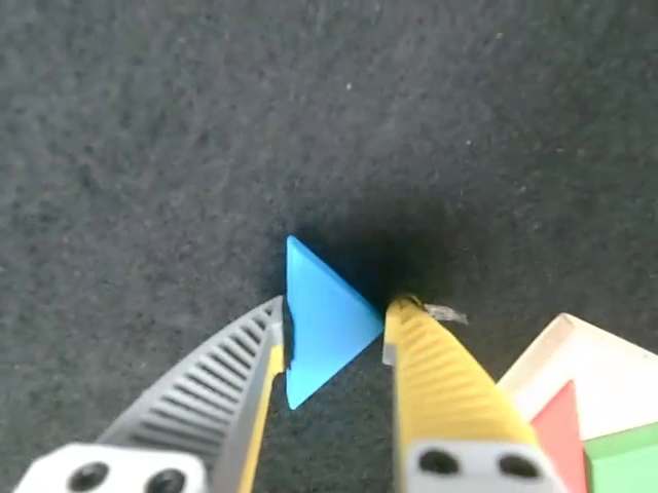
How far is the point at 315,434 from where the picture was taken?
0.466ft

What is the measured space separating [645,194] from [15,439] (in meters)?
0.18

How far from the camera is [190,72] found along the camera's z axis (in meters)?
0.09

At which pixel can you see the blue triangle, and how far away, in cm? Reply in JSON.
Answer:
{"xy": [321, 324], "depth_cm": 11.5}

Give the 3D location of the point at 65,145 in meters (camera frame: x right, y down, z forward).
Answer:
(-0.053, -0.020, 0.099)

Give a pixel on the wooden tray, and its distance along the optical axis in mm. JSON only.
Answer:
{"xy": [560, 344], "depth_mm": 124}

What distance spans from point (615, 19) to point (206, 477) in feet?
0.36

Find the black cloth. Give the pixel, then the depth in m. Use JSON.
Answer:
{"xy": [206, 123], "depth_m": 0.097}

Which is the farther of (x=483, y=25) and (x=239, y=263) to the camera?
(x=239, y=263)

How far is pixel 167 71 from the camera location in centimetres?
9.2

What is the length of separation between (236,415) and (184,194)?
4.9cm

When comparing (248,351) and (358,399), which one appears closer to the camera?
(248,351)

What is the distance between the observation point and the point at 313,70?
0.305ft

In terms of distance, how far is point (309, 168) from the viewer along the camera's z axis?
10.2cm

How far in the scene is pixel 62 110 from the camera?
96 mm

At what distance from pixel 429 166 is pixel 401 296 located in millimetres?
34

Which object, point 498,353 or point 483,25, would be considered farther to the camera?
point 498,353

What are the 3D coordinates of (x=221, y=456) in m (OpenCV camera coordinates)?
(-0.016, 0.035, 0.077)

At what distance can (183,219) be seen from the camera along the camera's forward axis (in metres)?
0.11

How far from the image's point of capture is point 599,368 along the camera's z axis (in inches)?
4.91
